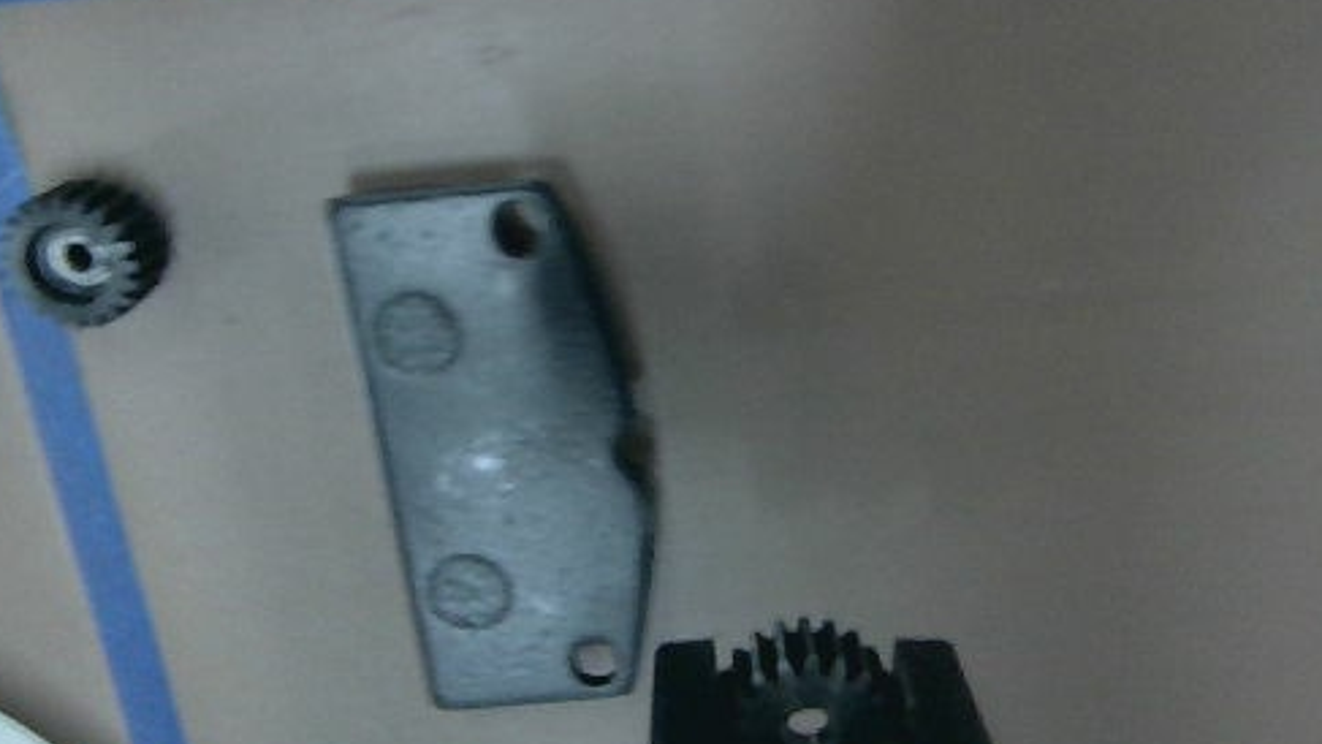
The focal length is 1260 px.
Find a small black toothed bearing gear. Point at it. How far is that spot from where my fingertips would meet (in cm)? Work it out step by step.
Where the fingertips would meet: pixel (802, 720), depth ~ 16.0 cm
Small black toothed bearing gear: pixel (85, 248), depth ~ 19.6 cm
Ahead = object depth - fingertip depth = 19.6 - 16.0 = 3.6 cm
Right of the fingertips ~ -10.9 cm
Down from the fingertips ~ -6.1 cm
Straight-line distance = sqrt(ahead**2 + right**2 + down**2) = sqrt(3.6**2 + (-10.9)**2 + (-6.1)**2) = 13.0 cm
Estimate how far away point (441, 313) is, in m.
0.194
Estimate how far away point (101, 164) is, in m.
0.196
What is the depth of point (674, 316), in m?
0.203
